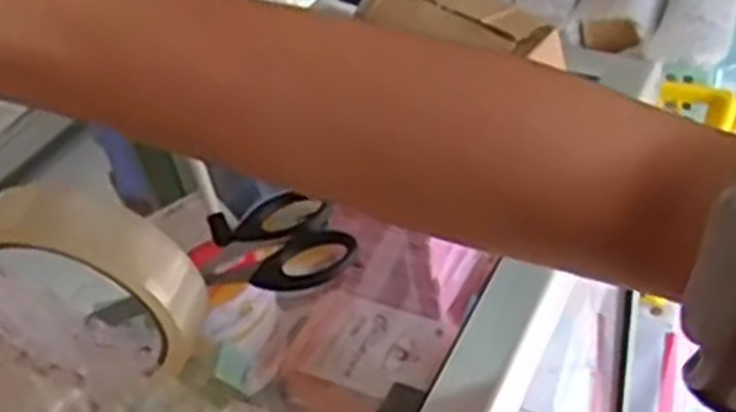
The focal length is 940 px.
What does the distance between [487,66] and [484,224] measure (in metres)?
0.055

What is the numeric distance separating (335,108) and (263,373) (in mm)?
397

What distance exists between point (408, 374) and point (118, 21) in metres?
0.389

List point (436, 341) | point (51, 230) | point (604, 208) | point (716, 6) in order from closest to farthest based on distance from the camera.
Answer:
point (604, 208)
point (51, 230)
point (436, 341)
point (716, 6)

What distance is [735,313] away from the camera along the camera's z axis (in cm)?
26.0

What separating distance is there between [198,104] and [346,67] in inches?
1.82

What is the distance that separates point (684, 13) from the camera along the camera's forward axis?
2.466 feet

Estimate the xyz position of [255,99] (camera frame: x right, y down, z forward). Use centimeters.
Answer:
(-3.3, -3.2, 28.5)

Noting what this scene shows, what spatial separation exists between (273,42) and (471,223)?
8.6 cm

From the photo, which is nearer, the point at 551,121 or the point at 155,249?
the point at 551,121

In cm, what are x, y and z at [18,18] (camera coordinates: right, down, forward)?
(-9.4, -5.1, 26.8)

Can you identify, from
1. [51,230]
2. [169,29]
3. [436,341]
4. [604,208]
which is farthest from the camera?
[436,341]

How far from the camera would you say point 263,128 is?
0.291 m

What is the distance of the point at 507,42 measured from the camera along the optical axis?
1.438 feet

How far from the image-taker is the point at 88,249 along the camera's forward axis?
34.8 cm

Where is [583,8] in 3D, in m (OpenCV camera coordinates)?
(0.181, -0.167, 0.778)

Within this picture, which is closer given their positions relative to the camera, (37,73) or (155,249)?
(37,73)

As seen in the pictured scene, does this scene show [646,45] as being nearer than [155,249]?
No

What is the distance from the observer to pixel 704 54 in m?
0.721

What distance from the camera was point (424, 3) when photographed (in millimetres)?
471

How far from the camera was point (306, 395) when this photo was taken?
651mm

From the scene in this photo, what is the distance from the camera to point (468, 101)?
277mm

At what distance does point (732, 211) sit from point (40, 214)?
0.780 ft
